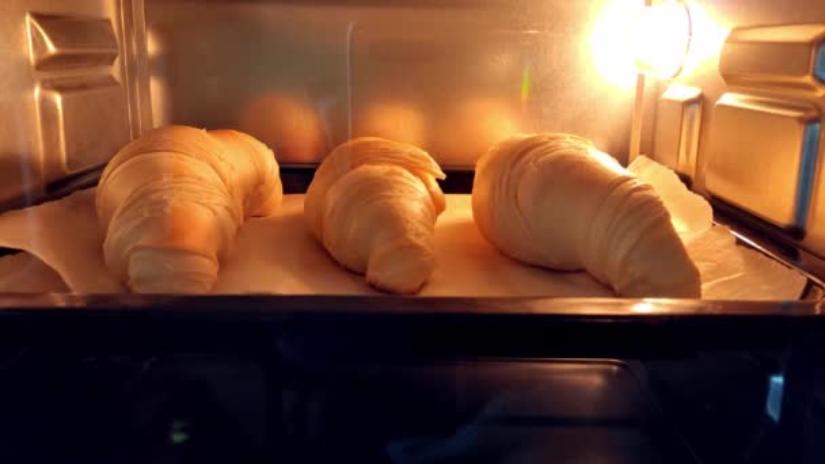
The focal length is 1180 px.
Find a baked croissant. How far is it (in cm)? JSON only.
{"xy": [578, 216], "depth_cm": 56.5}
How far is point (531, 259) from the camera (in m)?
0.60
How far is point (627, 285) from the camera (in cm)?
54.0
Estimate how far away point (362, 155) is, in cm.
63.8
